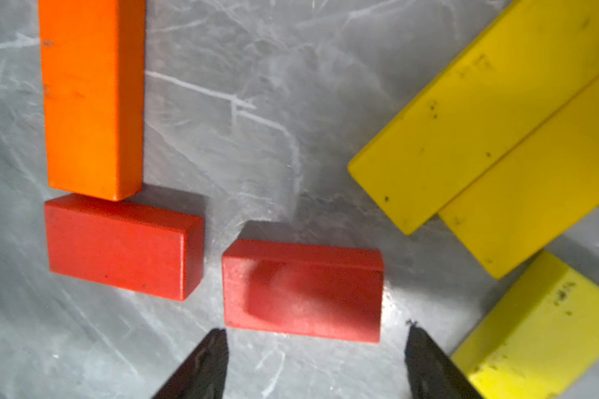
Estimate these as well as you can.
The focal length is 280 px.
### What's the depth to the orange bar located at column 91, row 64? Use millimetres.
96mm

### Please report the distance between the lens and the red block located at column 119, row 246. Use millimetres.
110mm

